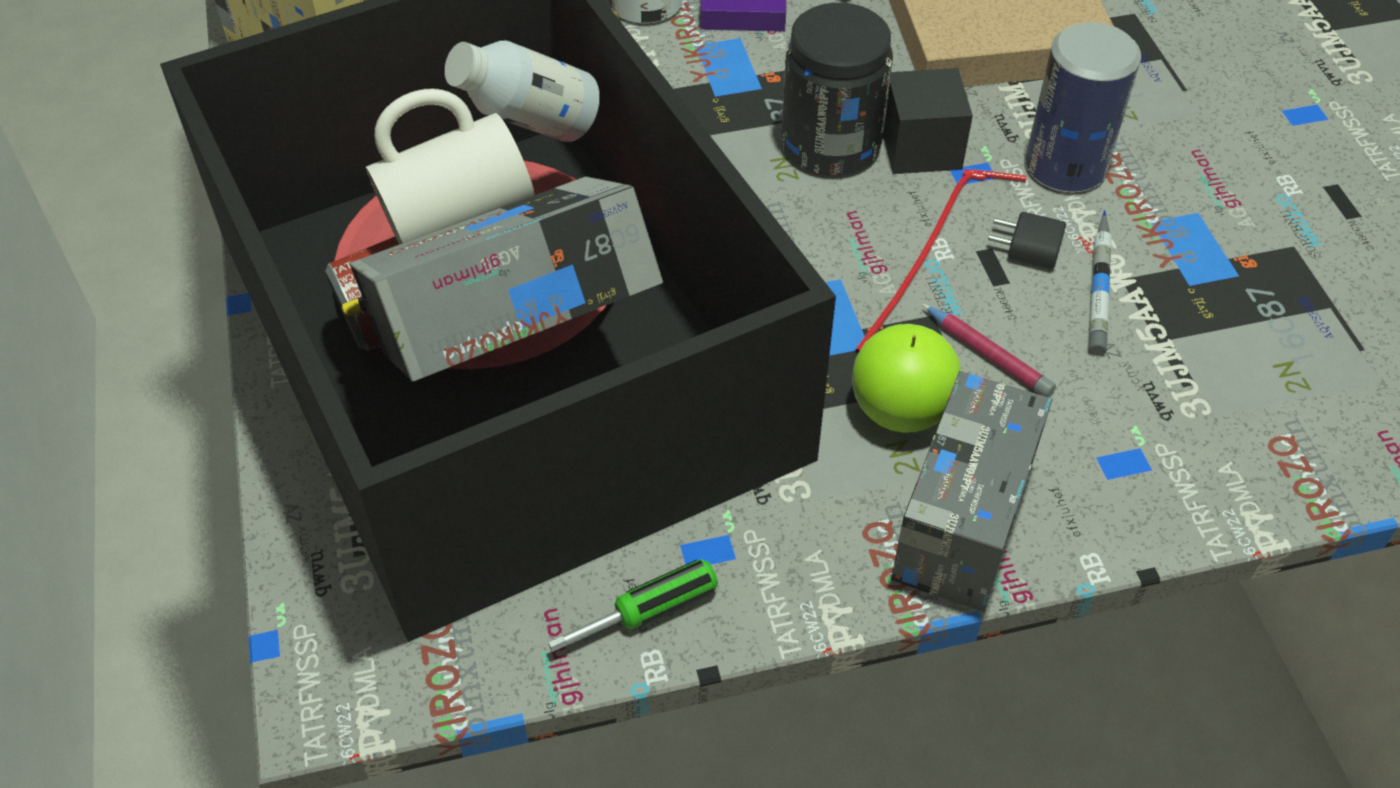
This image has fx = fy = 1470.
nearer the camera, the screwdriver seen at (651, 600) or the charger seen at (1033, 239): the screwdriver
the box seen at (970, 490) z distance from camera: 91 cm
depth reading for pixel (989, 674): 176 cm
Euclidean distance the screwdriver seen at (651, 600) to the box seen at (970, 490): 21 cm
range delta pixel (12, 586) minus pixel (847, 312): 44 cm
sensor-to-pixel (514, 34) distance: 113 cm
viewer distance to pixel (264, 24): 122 cm
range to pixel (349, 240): 111 cm
